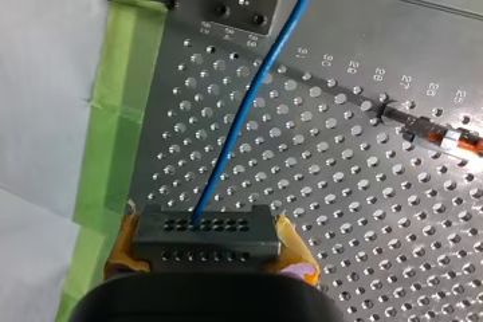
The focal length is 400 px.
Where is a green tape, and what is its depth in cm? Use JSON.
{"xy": [134, 31], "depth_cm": 34.3}
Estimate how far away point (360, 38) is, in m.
0.306
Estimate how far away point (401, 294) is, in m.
0.348
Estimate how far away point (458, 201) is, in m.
0.320
